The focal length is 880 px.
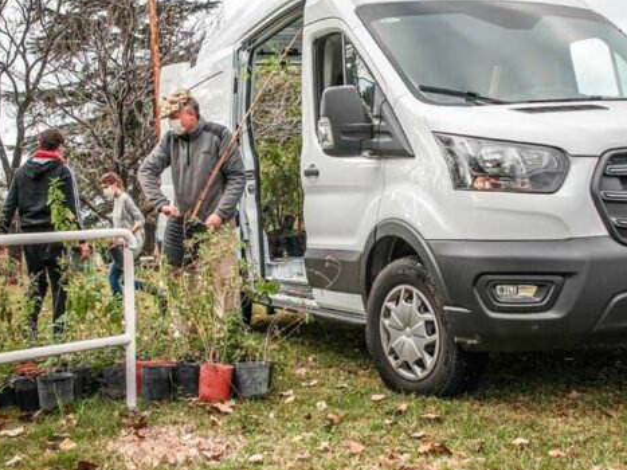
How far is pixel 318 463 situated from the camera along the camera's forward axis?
4298mm

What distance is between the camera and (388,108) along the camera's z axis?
213 inches

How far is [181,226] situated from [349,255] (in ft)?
6.05

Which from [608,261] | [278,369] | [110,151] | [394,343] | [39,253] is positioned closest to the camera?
[608,261]

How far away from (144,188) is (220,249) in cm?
148

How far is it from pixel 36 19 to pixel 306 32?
19934mm

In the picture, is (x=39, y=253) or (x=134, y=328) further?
(x=39, y=253)

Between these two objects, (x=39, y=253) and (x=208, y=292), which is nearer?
(x=208, y=292)

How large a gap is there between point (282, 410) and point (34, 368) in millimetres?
1651

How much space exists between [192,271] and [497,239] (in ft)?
7.81

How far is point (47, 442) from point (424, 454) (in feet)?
6.68

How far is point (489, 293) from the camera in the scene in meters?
4.70

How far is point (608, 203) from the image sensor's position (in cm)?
457

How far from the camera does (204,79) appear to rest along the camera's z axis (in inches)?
359

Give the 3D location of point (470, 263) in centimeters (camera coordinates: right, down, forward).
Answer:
(84, 15, 473)

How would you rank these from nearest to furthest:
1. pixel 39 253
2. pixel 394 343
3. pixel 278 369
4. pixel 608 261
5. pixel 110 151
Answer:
1. pixel 608 261
2. pixel 394 343
3. pixel 278 369
4. pixel 39 253
5. pixel 110 151

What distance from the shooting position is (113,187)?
11558 mm

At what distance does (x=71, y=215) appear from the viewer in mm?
6238

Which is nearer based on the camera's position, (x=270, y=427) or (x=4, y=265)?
(x=270, y=427)

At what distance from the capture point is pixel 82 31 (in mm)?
24472

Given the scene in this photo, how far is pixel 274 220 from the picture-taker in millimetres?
8386

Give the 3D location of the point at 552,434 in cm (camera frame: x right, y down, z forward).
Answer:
(121, 101, 450)

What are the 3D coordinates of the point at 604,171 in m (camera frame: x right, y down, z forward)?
(1.52, -0.33, 4.55)
